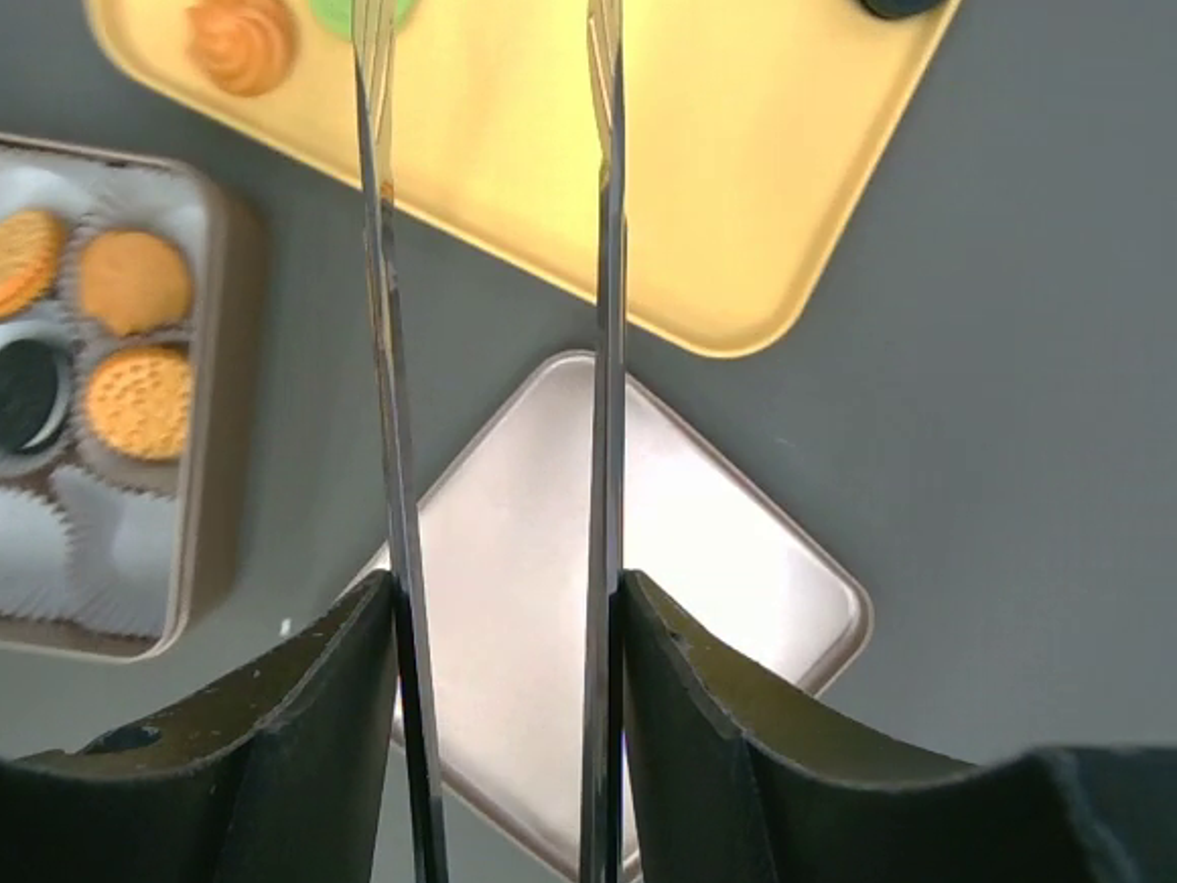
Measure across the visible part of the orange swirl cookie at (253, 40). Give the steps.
Actual size ≈ 4.0 cm
Opposite edges: (191, 40), (297, 40)
Size in the image = 297 - 191 = 106 px
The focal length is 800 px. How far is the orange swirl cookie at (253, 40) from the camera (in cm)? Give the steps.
Depth = focal length × actual size / size in the image = 800 × 4.0 / 106 = 30.2 cm
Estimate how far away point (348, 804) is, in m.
0.098
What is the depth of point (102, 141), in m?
0.322
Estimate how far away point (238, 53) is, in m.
0.305
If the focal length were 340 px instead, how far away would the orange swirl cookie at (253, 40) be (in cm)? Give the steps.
Depth = focal length × actual size / size in the image = 340 × 4.0 / 106 = 12.8 cm
